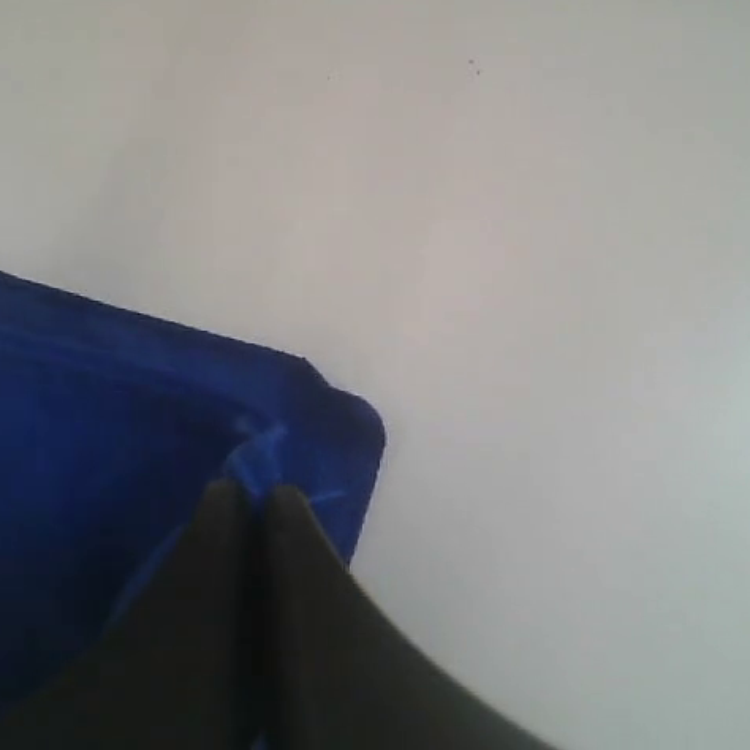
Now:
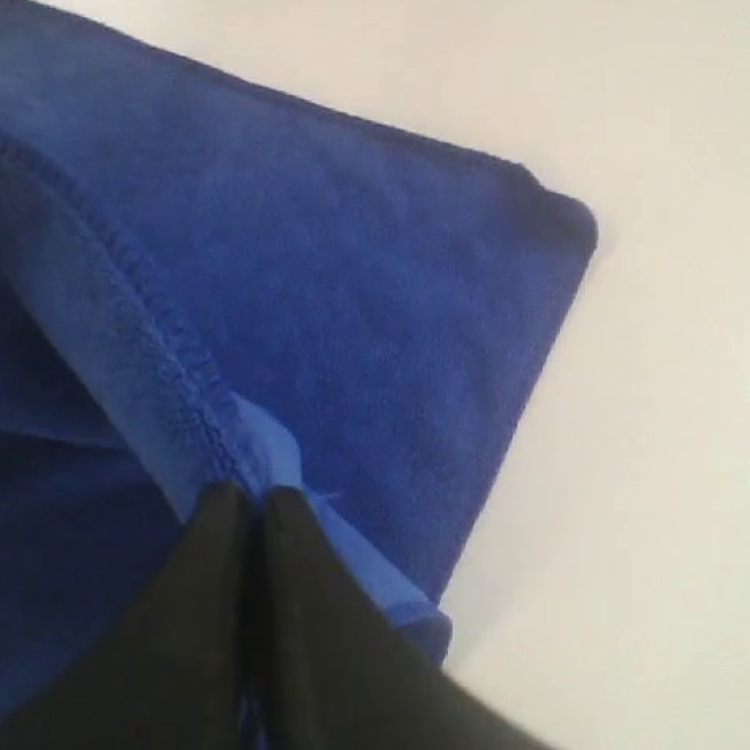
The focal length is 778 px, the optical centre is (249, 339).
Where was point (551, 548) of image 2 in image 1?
out of view
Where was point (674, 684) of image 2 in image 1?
out of view
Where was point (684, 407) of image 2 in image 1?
[495, 611]
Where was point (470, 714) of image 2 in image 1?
on the gripper
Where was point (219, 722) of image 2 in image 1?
on the gripper
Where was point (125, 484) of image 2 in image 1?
out of view
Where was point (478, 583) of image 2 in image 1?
out of view
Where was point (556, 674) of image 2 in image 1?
out of view
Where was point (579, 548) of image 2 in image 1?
out of view
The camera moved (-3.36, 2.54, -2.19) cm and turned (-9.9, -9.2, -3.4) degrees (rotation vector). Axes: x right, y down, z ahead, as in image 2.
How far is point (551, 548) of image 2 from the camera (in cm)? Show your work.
In image 1: out of view, so can't triangulate
Estimated depth ≈ 26.0 cm
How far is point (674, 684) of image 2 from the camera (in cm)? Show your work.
In image 1: out of view, so can't triangulate
Estimated depth ≈ 24.3 cm
